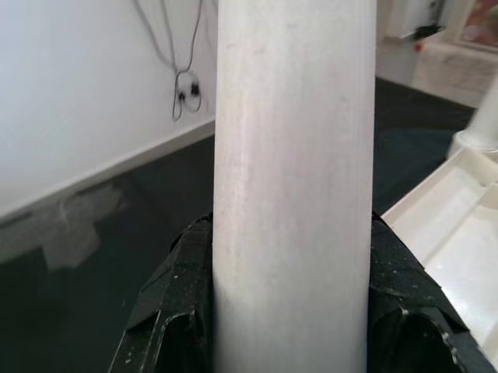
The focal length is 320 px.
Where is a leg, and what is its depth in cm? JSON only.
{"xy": [292, 179], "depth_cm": 5.9}
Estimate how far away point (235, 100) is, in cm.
6.4
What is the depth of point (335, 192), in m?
0.060
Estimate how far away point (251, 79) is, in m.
0.061
